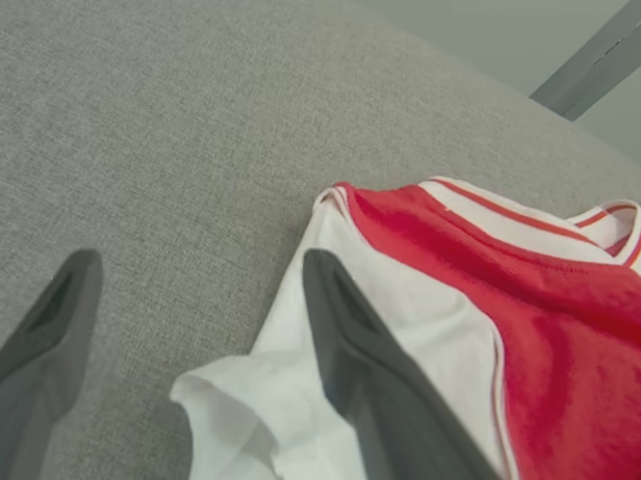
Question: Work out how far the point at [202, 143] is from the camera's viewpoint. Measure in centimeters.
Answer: 22.1 cm

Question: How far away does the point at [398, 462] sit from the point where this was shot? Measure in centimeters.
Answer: 7.1 cm

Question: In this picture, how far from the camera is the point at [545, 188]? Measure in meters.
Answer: 0.341 m

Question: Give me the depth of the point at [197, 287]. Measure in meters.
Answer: 0.182 m

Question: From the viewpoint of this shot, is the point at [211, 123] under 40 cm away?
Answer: yes

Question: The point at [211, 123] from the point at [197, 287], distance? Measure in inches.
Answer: 3.4 in

